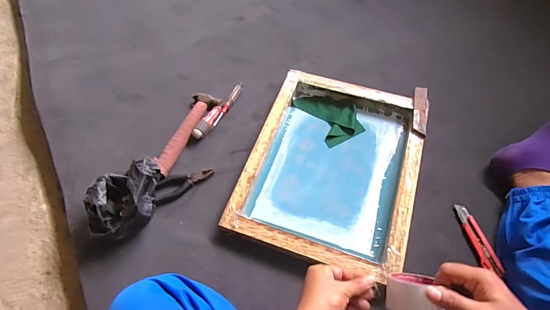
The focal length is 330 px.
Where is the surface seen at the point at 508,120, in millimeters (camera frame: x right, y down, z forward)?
(588, -86, 825)

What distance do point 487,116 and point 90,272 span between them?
0.99 m

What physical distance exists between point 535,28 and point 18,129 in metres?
1.49

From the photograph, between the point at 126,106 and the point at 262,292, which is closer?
the point at 262,292

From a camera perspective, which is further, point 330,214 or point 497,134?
point 497,134

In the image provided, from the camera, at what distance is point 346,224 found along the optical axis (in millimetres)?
714

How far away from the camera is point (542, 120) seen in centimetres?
81.4

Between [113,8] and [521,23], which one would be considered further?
[113,8]

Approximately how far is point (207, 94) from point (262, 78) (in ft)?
0.56

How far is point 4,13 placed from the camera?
3.749 ft

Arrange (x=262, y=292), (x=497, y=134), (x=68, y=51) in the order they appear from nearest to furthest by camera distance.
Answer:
(x=262, y=292)
(x=497, y=134)
(x=68, y=51)

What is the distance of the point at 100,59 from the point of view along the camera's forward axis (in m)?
0.95

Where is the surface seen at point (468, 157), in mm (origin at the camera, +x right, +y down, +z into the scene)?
(458, 5, 776)

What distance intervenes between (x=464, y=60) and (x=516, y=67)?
0.431ft

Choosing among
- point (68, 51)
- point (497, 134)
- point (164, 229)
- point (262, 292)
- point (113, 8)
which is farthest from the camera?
point (113, 8)

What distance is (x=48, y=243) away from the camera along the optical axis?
740mm

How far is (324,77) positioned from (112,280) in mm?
690

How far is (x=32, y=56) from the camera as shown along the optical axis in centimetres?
95.7

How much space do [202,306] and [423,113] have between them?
0.64 metres

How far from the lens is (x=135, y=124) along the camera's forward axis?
871 millimetres

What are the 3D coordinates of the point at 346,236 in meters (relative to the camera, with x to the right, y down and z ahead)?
(0.152, 0.174, 0.698)

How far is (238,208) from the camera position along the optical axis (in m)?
0.71

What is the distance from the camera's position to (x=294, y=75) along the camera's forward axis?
0.88 metres
